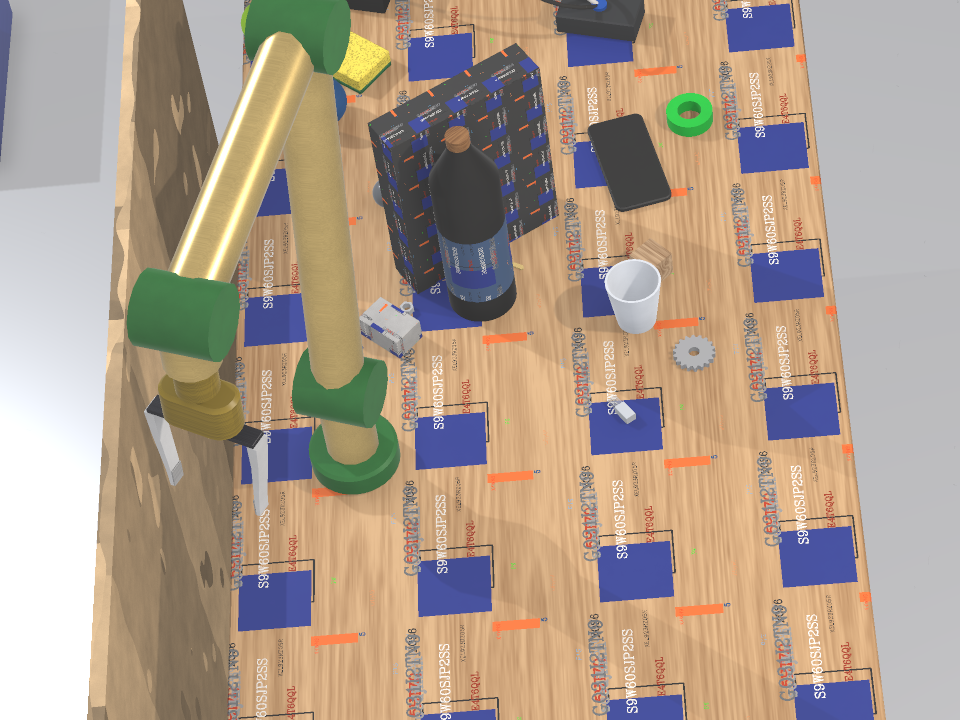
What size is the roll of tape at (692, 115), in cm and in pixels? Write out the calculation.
True span ≈ 6.1 cm
Opposite edges: (666, 115), (712, 115)
Span in the image = 712 - 666 = 46 px
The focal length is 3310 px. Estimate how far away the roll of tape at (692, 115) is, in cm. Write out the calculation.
Depth = focal length · true span / span in the image = 3310 · 6.1 / 46 = 438.9 cm
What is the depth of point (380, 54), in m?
4.519
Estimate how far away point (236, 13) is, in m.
5.516
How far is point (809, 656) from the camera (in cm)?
388.7
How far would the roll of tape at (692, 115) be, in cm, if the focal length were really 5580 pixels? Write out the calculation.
Depth = focal length · true span / span in the image = 5580 · 6.1 / 46 = 740.0 cm
